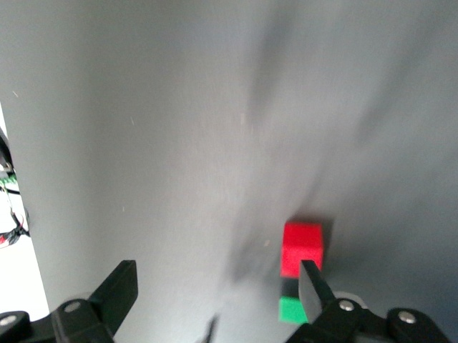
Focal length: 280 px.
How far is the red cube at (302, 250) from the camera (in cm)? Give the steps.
Real size ~ 3.3 cm
Endpoints: (281, 249), (322, 251)
Size in the image = sqrt((322 - 281)**2 + (251 - 249)**2) = 41 px
Distance = focal length * real size / size in the image = 280 * 3.3 / 41 = 22.5 cm
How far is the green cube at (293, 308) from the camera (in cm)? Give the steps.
Real size ~ 2.5 cm
Endpoints: (293, 297), (293, 323)
Size in the image = 323 - 297 = 26 px
Distance = focal length * real size / size in the image = 280 * 2.5 / 26 = 26.9 cm
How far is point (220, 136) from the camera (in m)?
0.24
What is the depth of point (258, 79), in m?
0.22
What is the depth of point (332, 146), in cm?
22.9
